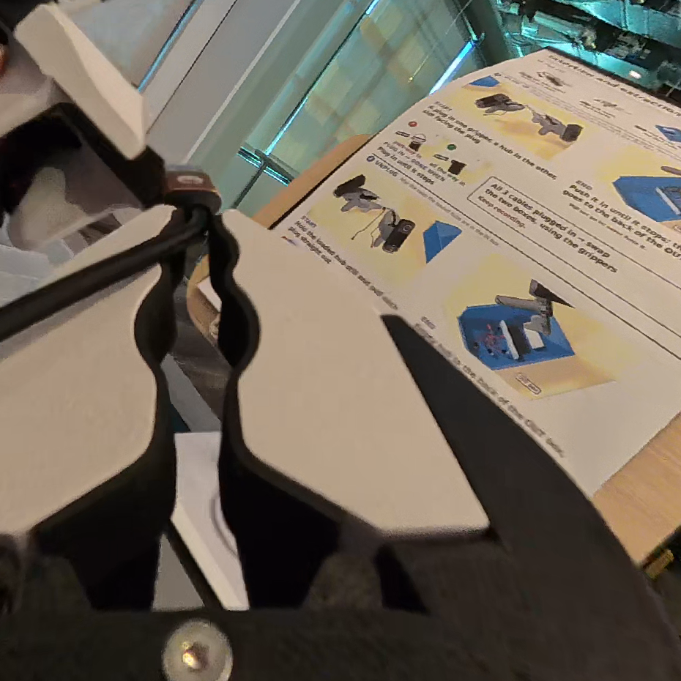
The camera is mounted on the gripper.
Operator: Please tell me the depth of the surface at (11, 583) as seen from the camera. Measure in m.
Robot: 0.059
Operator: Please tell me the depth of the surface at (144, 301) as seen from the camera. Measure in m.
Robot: 0.094
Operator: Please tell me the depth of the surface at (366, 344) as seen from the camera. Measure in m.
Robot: 0.094
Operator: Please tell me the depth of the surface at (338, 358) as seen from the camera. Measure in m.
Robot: 0.091
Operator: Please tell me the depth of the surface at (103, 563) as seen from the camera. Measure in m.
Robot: 0.073
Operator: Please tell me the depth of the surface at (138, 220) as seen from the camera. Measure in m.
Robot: 0.112
